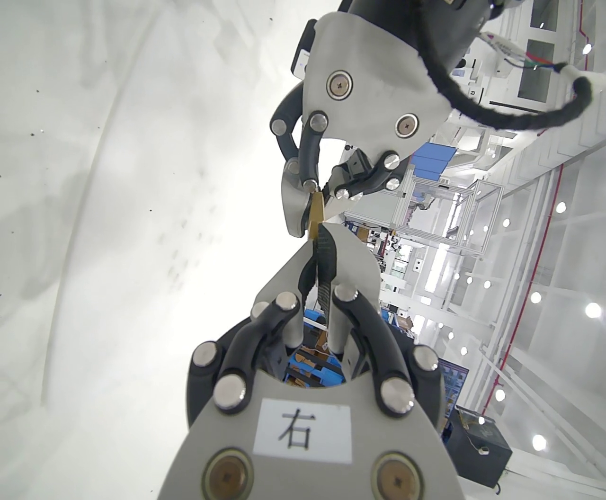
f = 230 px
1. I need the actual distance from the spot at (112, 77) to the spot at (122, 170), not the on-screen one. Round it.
~6 cm
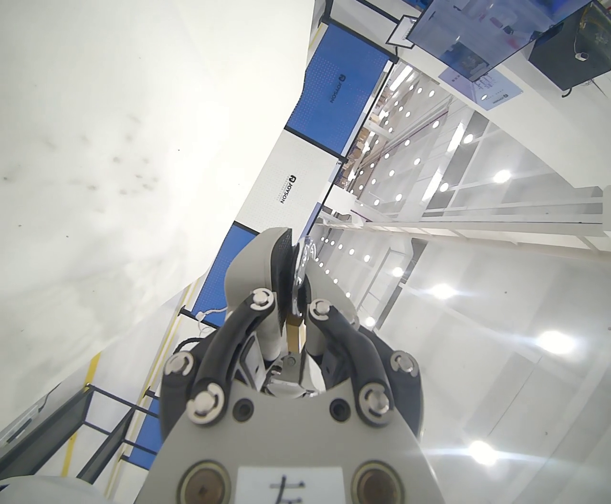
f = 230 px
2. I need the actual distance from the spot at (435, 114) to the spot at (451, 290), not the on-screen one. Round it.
~763 cm
